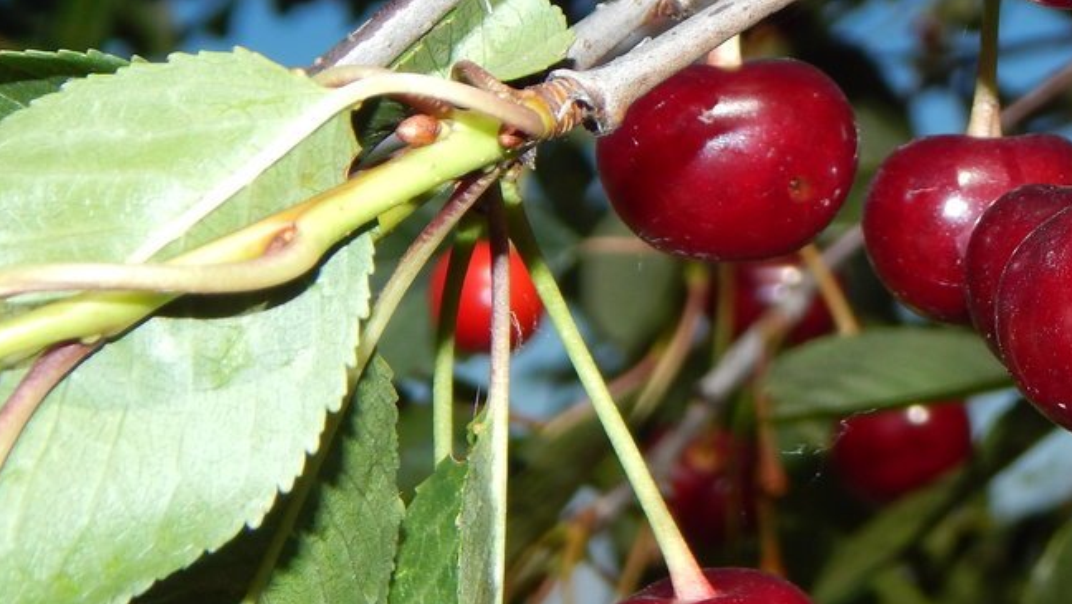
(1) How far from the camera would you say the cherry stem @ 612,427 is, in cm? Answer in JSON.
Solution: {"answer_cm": 21.9}
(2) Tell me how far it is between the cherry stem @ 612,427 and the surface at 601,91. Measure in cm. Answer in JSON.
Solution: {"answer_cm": 3.1}
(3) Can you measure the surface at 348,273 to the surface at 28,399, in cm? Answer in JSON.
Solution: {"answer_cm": 2.3}
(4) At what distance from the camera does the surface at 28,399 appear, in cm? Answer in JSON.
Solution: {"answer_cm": 18.2}
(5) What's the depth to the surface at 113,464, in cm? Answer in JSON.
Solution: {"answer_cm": 18.8}
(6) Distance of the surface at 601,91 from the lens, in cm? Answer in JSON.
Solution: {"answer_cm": 20.1}
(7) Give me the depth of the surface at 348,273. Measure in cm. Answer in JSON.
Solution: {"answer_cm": 19.4}
